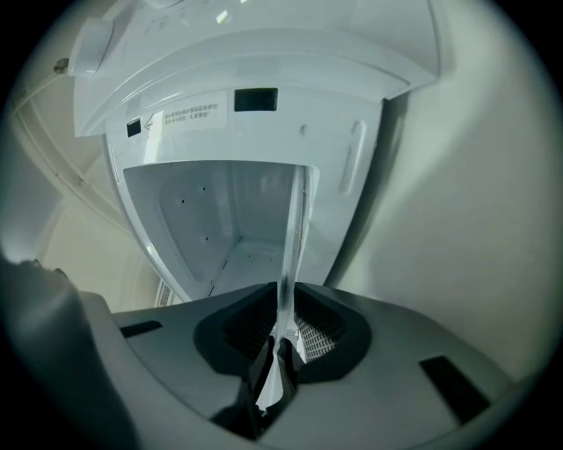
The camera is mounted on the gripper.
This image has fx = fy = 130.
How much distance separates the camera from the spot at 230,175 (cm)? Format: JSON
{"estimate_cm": 31.8}
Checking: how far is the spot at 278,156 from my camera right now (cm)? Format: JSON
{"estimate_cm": 6.6}
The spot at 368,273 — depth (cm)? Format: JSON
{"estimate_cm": 8.1}
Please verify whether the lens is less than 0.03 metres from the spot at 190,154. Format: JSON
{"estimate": false}
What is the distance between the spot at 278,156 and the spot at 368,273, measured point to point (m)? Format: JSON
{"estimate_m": 0.097}
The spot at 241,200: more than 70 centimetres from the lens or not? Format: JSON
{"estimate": false}
